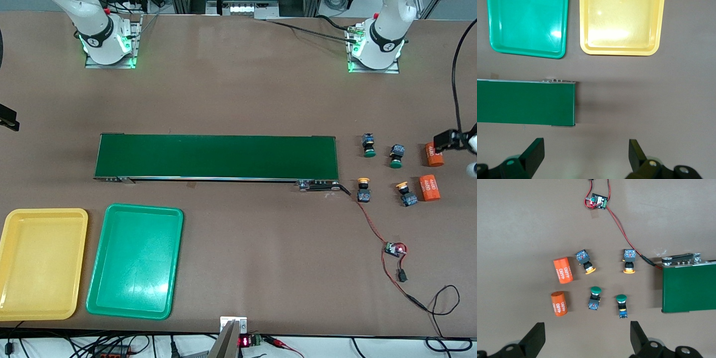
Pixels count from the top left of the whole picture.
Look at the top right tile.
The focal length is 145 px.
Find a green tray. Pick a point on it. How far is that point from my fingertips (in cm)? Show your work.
Where the fingertips would meet: at (587, 142), depth ≈ 16.4 cm
Green tray: at (527, 27), depth ≈ 49.2 cm
Ahead = object depth - fingertip depth = 49.2 - 16.4 = 32.8 cm
Right of the fingertips ≈ -22.9 cm
Down from the fingertips ≈ -27.5 cm
Distance = √(ahead² + right² + down²) = √(32.8² + (-22.9)² + (-27.5)²) = 48.5 cm
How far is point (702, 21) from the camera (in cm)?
48.7
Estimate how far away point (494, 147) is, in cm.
60.3
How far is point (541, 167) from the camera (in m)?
0.628
